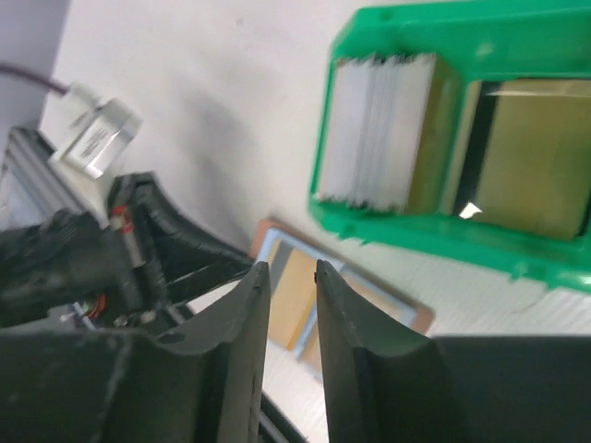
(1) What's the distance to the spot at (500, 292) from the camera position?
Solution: 24.5 cm
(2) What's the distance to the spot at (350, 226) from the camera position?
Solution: 19.8 cm
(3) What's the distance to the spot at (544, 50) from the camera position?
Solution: 18.3 cm
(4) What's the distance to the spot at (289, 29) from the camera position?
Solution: 30.2 cm
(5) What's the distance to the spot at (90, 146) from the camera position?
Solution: 22.7 cm
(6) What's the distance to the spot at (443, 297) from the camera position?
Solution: 26.4 cm
